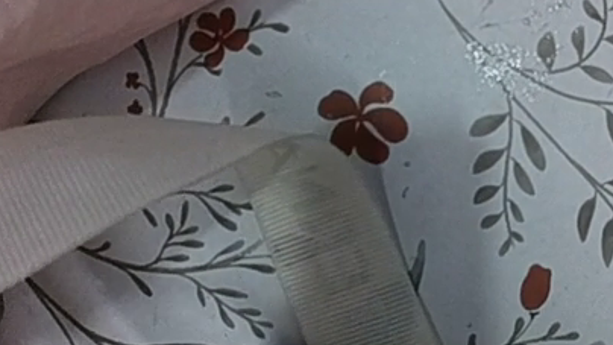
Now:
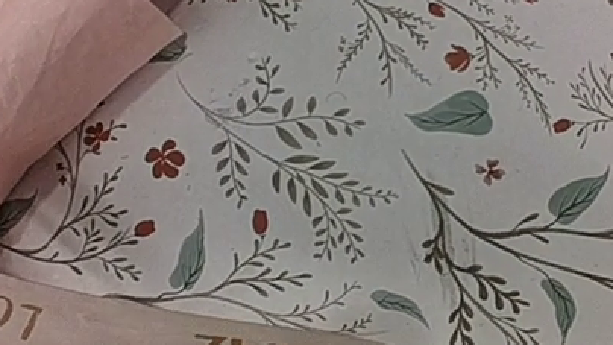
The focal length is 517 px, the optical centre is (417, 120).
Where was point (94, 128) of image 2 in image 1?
[216, 19]
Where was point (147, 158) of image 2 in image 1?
[325, 110]
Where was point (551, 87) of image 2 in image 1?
out of view
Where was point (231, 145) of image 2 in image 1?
[513, 126]
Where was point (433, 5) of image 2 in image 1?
out of view
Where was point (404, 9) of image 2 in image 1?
out of view
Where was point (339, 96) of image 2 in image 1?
out of view
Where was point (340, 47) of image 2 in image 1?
out of view
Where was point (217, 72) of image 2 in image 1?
out of view
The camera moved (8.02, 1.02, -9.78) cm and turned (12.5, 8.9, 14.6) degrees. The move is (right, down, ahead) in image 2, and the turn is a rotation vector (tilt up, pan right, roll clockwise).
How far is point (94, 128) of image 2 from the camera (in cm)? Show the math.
Match in image 1: (216, 19)
Lens distortion: too large to triangulate
Depth by eye ≈ 19.3 cm
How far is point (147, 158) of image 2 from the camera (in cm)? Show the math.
Match in image 1: (325, 110)
Lens distortion: too large to triangulate
Depth by eye ≈ 19.2 cm
